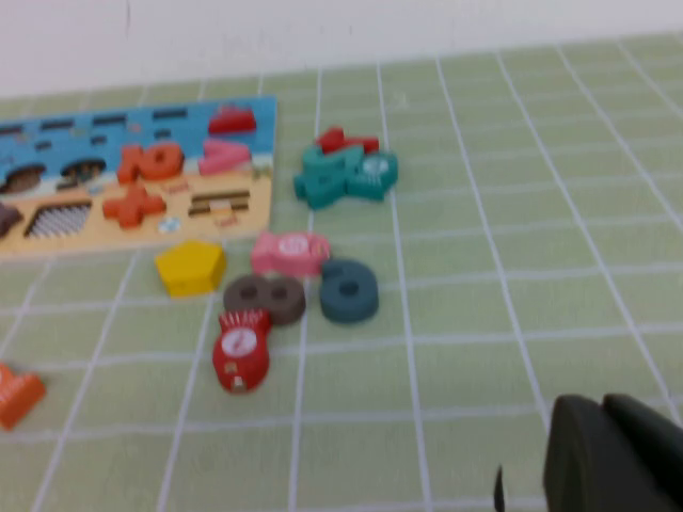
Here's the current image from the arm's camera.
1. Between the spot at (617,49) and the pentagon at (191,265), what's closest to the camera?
The pentagon at (191,265), it seems.
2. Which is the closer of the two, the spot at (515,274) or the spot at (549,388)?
The spot at (549,388) is closer.
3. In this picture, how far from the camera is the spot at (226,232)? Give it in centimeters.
About 35.7 cm from the camera.
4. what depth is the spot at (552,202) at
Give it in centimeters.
35.2 cm from the camera.
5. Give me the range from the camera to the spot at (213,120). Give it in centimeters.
43.7 cm from the camera.
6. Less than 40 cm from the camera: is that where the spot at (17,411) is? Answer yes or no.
Yes
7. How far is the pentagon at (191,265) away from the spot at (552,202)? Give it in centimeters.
approx 19.5 cm
